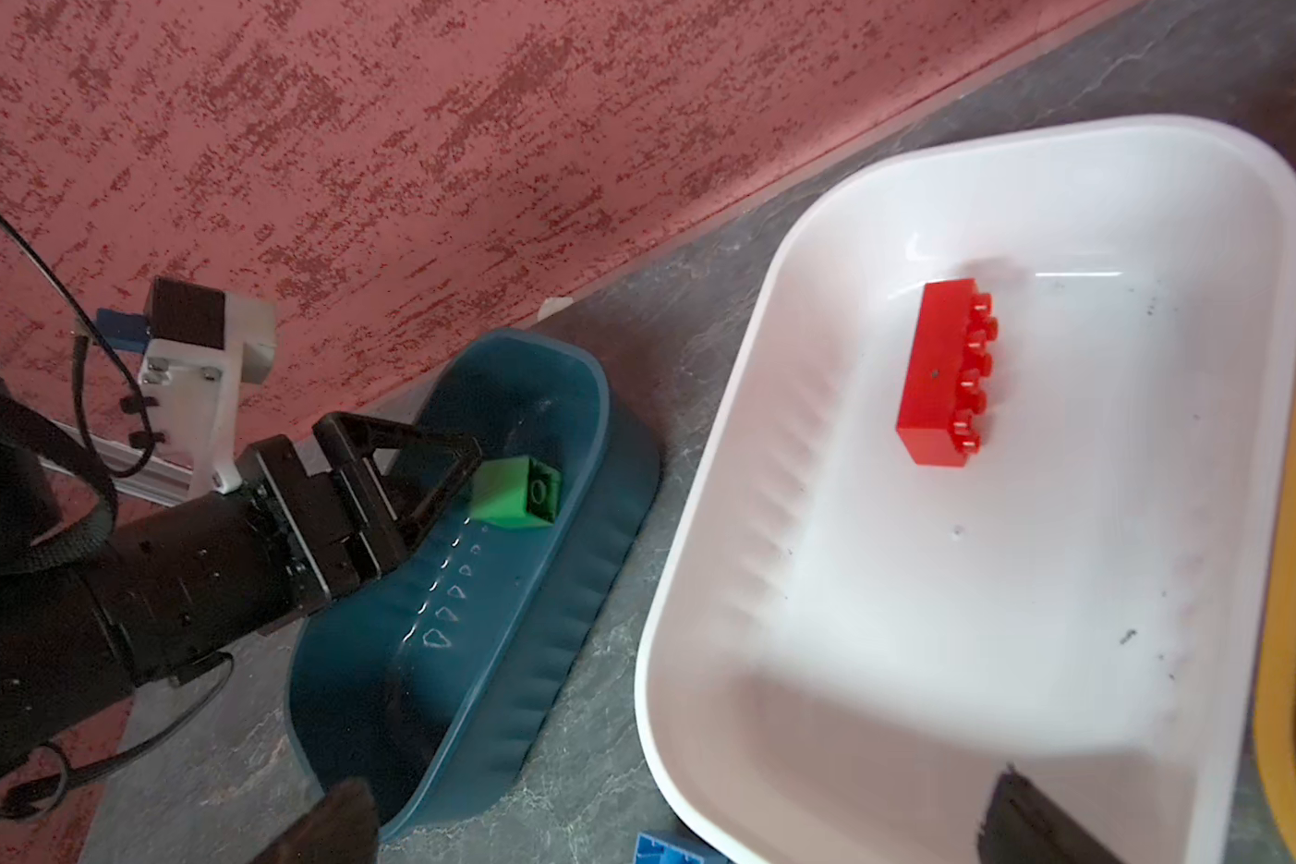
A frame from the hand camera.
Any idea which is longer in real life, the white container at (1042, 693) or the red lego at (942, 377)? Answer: The white container
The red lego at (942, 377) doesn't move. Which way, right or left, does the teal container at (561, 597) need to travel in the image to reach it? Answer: Right
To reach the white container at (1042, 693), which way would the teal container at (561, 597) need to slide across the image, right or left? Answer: Right
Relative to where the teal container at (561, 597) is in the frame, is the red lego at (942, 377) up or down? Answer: Up
